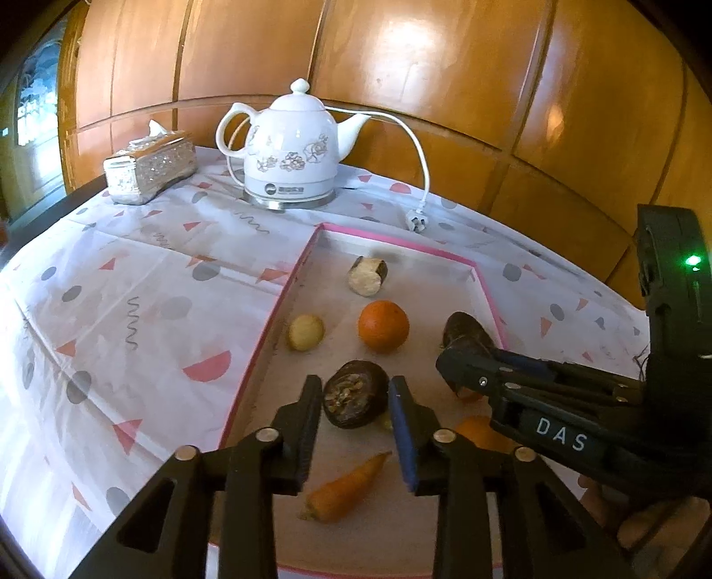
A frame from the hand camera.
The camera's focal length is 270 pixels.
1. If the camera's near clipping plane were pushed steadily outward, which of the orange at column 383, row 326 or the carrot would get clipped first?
The carrot
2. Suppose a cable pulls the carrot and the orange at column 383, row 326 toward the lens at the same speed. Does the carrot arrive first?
Yes
